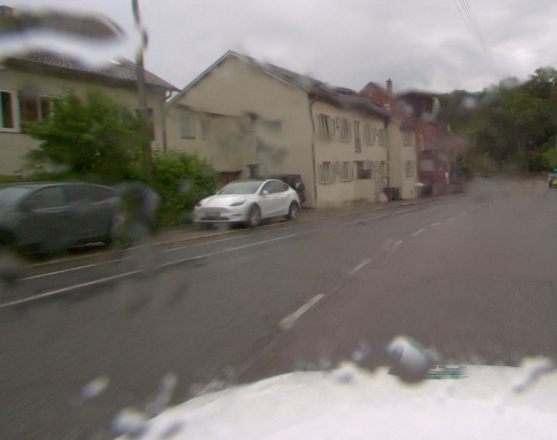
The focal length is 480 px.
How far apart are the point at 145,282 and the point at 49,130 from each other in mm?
8184

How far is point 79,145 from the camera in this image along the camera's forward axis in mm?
16479

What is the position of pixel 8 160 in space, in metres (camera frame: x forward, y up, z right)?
(19.53, 2.08, -8.52)

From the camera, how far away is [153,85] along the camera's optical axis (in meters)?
23.8

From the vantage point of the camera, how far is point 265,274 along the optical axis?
8299 mm

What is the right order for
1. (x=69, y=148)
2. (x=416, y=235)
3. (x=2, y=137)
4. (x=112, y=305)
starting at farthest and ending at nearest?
(x=2, y=137)
(x=69, y=148)
(x=416, y=235)
(x=112, y=305)

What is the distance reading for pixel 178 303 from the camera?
670 centimetres

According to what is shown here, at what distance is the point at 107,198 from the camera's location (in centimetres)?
1200

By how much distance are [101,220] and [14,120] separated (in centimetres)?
1016

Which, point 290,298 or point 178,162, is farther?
point 178,162

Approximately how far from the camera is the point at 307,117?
27975 millimetres

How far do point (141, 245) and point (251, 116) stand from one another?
61.2 ft

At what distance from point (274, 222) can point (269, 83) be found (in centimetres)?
1357

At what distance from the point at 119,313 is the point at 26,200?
5.17 meters

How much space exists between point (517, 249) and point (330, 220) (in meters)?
10.0

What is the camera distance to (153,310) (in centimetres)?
644

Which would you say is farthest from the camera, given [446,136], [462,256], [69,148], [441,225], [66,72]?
[446,136]

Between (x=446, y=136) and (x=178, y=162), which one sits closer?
(x=178, y=162)

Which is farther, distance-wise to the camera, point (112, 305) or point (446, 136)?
point (446, 136)

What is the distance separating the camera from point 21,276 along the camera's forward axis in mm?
9504

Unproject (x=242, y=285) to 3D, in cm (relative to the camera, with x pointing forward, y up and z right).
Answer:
(764, -93, -41)

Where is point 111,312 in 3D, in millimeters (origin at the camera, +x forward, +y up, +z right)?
(6537, -1032, -1779)

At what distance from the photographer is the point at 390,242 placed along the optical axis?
1149 centimetres
